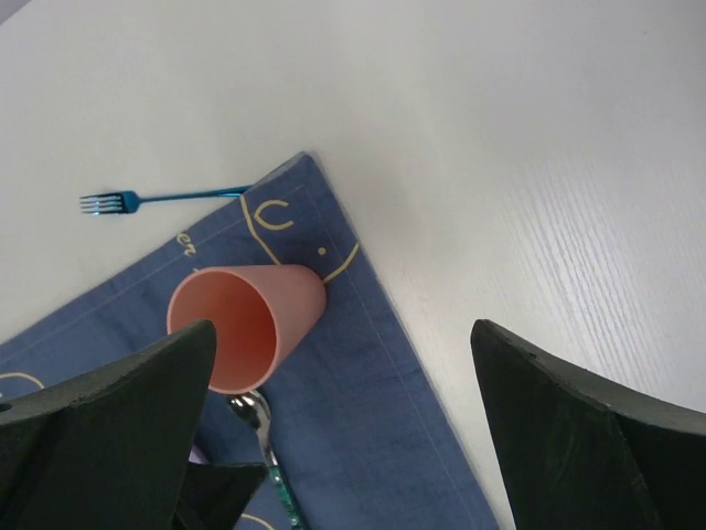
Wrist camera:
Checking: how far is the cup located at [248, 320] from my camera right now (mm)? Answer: 377 mm
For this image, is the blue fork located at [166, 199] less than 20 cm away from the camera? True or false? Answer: False
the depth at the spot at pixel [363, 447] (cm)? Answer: 40.7 cm
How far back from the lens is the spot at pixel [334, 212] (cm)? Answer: 38.8 cm
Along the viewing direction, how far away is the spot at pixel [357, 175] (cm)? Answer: 38.5 cm
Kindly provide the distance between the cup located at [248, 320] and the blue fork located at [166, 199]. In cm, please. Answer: 16.6 cm
